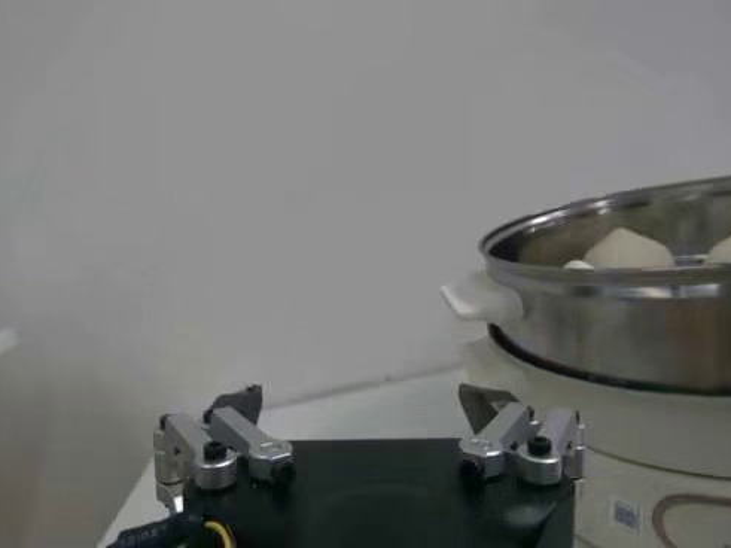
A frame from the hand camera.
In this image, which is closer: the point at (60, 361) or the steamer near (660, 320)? the steamer near (660, 320)
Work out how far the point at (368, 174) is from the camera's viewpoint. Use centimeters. about 64.8 cm
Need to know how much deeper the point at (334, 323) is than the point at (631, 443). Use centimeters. about 38.1 cm
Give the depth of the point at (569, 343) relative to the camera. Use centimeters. about 31.2 cm
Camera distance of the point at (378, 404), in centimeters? about 64.1 cm
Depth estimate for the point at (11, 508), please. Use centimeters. about 70.9 cm
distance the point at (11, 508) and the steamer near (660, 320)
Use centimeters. about 89.4 cm
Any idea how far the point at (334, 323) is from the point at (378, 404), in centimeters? about 12.6 cm
